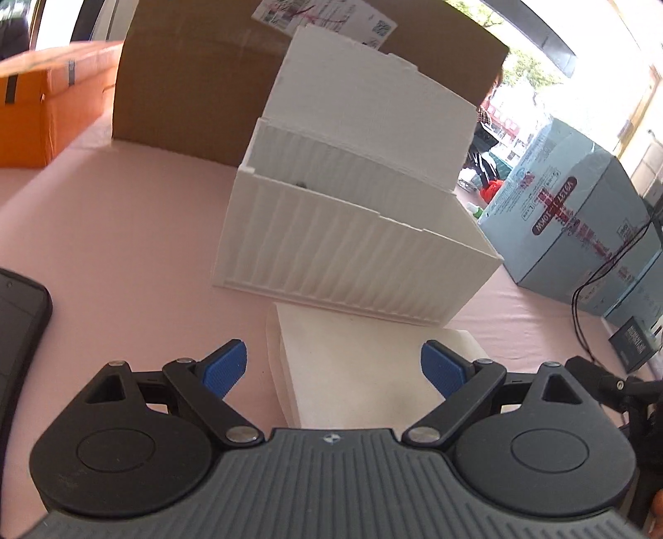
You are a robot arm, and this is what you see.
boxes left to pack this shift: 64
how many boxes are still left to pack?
64 boxes
Which is farther from the spot the photo was taken from, the spot at pixel (350, 215) or the spot at pixel (329, 271)?
The spot at pixel (329, 271).
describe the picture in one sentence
A black gripper with blue-padded fingers faces an open white ribbed box on a pink surface, with a brown carton behind it, an orange box to the left and a bluish-grey taped box to the right.
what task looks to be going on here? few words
Handling or packing boxes
What depth would a depth sensor at the camera report for the white ribbed storage box at (352, 245)?
8 inches.
Which of the two, the big brown cardboard carton at (199, 83) or the spot at pixel (211, 372), is further from the camera?
The big brown cardboard carton at (199, 83).
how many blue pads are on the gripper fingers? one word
Two
